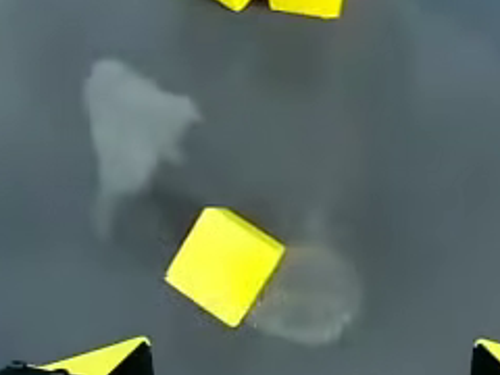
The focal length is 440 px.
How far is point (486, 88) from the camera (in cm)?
18.2
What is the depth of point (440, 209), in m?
0.177
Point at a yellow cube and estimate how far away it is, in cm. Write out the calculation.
Pixel: (228, 259)
Edges: (198, 304), (249, 223)
Apparent size = sqrt((249 - 198)^2 + (304 - 223)^2) = 96 px
Physical size: about 3.3 cm
Distance = focal length * physical size / apparent size = 440 * 3.3 / 96 = 15.1 cm
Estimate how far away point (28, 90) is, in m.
0.179
